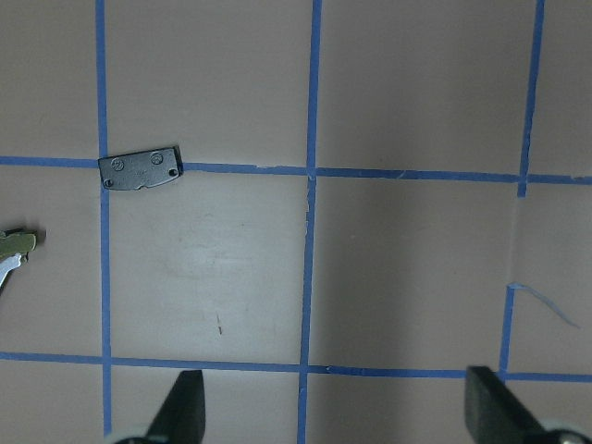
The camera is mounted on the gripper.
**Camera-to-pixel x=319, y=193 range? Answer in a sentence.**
Its depth is about 0.497 m.

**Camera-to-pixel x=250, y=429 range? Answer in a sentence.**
Its depth is about 0.534 m.

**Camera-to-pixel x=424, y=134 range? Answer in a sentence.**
Its depth is about 0.487 m.

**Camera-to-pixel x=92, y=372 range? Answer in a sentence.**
Its depth is about 0.527 m.

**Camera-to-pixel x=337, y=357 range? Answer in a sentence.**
Its depth is about 0.521 m.

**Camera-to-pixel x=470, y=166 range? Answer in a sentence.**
Its depth is about 0.491 m.

